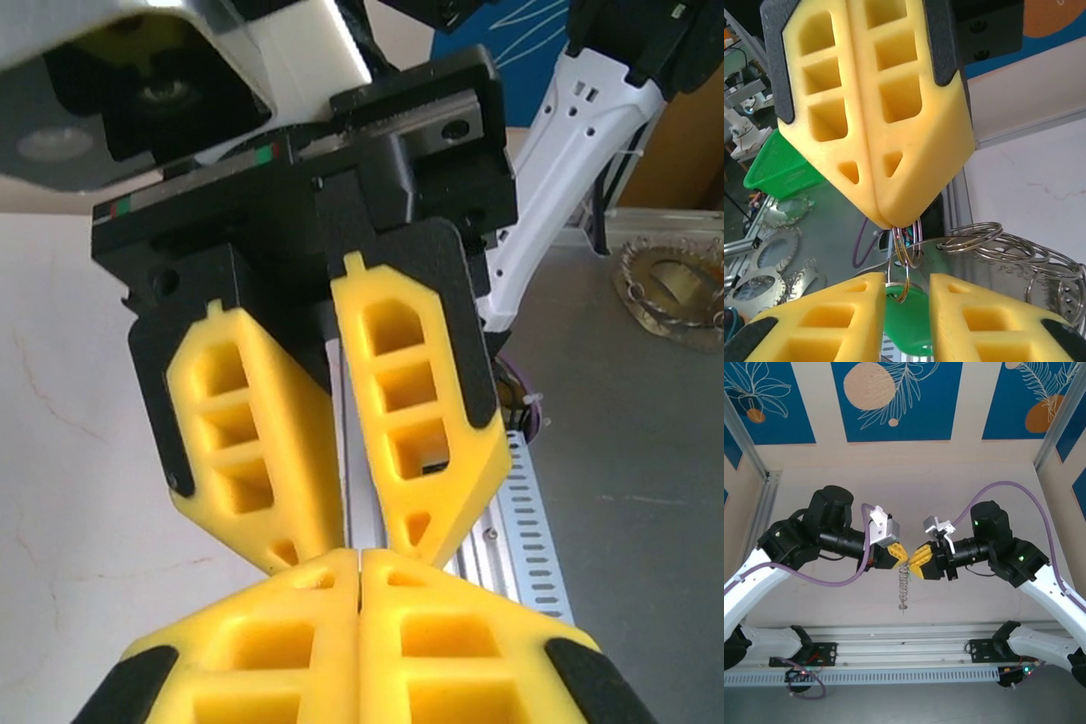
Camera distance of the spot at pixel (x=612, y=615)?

47.3 cm

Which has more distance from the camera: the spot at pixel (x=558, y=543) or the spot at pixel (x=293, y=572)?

the spot at pixel (x=558, y=543)

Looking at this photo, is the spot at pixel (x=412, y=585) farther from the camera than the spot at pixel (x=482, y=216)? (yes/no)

no

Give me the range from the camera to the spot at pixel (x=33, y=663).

41.1 cm

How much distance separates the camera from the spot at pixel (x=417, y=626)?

7.2 cm

